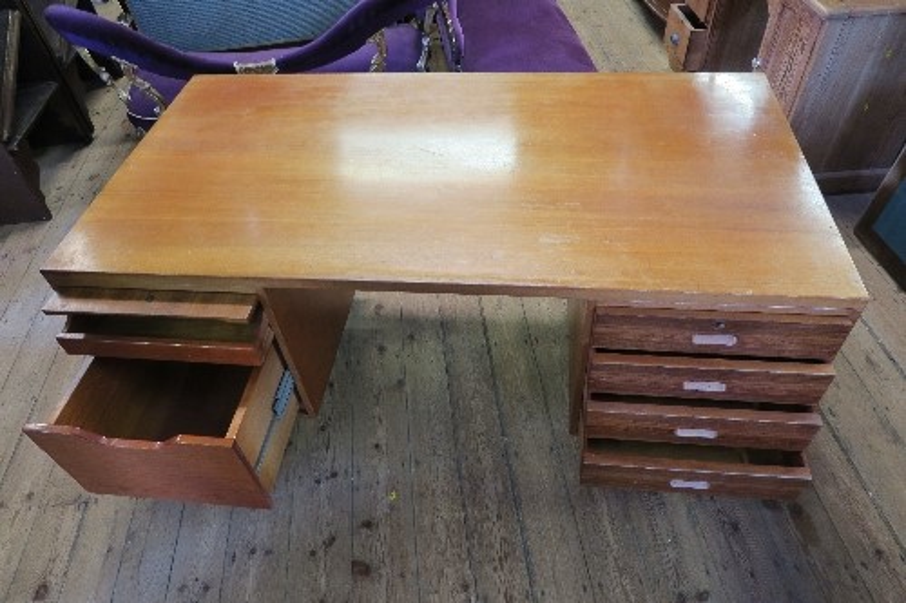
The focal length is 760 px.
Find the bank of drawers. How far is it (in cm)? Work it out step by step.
Pixel: (703, 397)
Endpoints: (584, 411), (830, 379)
Size in pixels = sqrt((830 - 584)^2 + (411 - 379)^2) = 248 px
Actual size: about 45.7 cm
Distance from the camera = focal length * actual size / size in pixels = 760 * 45.7 / 248 = 140.0 cm
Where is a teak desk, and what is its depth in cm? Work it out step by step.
Pixel: (461, 220)
Endpoints: (55, 285), (845, 248)
Size in pixels = sqrt((845 - 55)^2 + (285 - 248)^2) = 791 px
Actual size: about 144.9 cm
Distance from the camera = focal length * actual size / size in pixels = 760 * 144.9 / 791 = 139.2 cm
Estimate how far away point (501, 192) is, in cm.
137.5
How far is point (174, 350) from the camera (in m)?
1.398
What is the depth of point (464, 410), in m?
1.825
